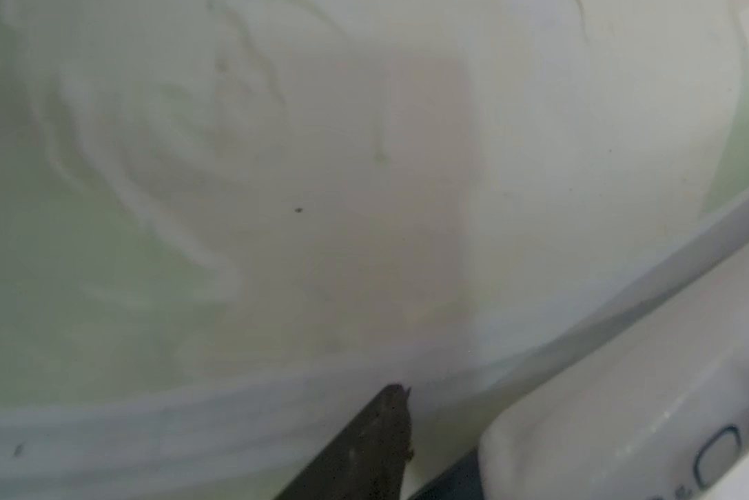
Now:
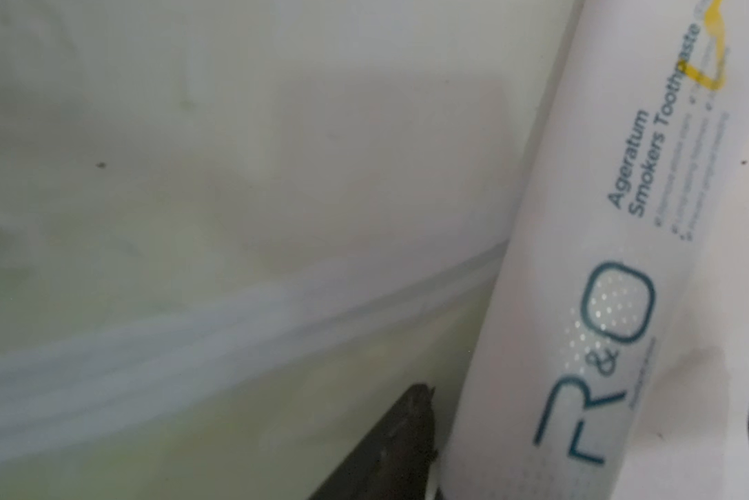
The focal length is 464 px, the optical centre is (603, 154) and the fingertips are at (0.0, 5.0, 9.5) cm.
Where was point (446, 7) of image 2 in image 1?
[615, 82]
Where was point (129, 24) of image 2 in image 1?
[335, 79]
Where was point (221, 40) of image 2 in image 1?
[416, 99]
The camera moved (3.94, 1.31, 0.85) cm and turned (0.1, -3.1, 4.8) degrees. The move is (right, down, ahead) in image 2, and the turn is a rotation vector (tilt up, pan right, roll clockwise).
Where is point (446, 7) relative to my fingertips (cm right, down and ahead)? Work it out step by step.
Match in image 1: (615, 82)
Lens distortion: small
With the camera's turn undone = (615, 82) rotated by (-0.1, 3.1, -4.8) degrees = (634, 81)
Parallax in x = 634 - 446 = 188 px
Pixels from centre = 634 - 603 = 31 px
Depth = (focal length * move right - pixels from centre * move ahead) / parallax = (464 * 3.94 - 31 * 0.85) / 188 = (1828.16 - 26.35) / 188 = 1801.81 / 188 = 9.6 cm
Right of the camera ~ -3.2 cm
Down from the camera ~ -2.8 cm
Offset = (right, down, depth) - fingertips = (-3.2, -2.8, 9.6) - (0.0, 5.0, 9.5) = (-3.2, -7.8, 0.1) cm
Between the fingers? no
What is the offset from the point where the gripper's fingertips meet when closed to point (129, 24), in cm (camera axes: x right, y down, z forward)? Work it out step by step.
Match in image 1: (335, 79)
Lens distortion: small
With the camera's turn undone = (335, 79) rotated by (-0.1, 3.1, -4.8) degrees = (362, 103)
Parallax in x = 362 - 129 = 233 px
Pixels from centre = 362 - 603 = -241 px
Depth = (focal length * move right - pixels from centre * move ahead) / parallax = (464 * 3.94 - (-241) * 0.85) / 233 = (1828.16 - (-204.85)) / 233 = 2033.01 / 233 = 8.7 cm
Right of the camera ~ -8.9 cm
Down from the camera ~ -2.3 cm
Offset = (right, down, depth) - fingertips = (-8.9, -2.3, 8.7) - (0.0, 5.0, 9.5) = (-8.9, -7.3, -0.8) cm
Between the fingers? no
